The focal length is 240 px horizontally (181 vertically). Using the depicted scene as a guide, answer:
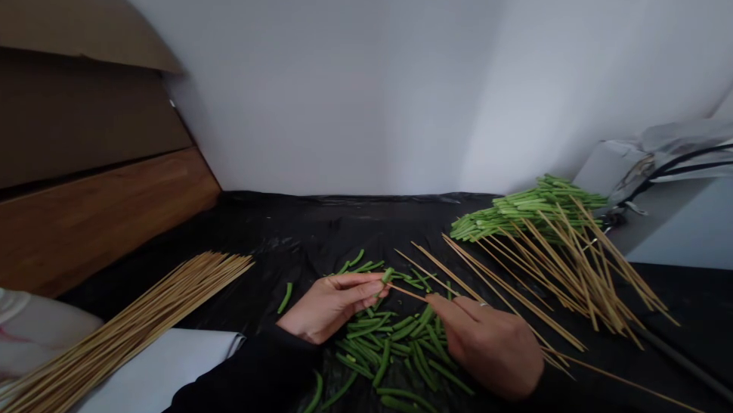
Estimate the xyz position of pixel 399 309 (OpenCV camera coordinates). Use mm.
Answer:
(47, 192, 315)

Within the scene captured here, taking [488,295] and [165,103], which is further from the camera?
[165,103]

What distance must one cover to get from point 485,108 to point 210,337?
712 millimetres

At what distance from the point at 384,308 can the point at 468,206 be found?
0.43 meters

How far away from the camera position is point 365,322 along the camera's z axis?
0.29 m

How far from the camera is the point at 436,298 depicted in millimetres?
247

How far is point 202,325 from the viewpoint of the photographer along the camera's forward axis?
30.6 cm

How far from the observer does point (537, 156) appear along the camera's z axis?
0.60 m

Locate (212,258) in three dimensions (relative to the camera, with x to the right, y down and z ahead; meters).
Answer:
(-0.281, 0.127, 0.431)

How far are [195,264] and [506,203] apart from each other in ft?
1.88

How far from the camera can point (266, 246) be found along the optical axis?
18.42 inches

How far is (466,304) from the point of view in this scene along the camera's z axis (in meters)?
0.23

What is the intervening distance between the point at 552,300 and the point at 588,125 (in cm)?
52.3

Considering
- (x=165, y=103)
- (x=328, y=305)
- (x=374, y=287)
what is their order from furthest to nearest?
(x=165, y=103) > (x=374, y=287) > (x=328, y=305)

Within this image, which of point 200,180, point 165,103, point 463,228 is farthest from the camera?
point 200,180

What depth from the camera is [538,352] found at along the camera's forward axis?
19.4 cm

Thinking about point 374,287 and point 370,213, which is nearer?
point 374,287

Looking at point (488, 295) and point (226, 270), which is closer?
point (488, 295)

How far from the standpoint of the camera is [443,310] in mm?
222

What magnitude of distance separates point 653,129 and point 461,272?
0.47 metres

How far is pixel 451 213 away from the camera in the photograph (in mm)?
594

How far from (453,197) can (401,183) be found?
152mm

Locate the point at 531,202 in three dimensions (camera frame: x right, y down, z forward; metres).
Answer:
(0.293, -0.010, 0.410)
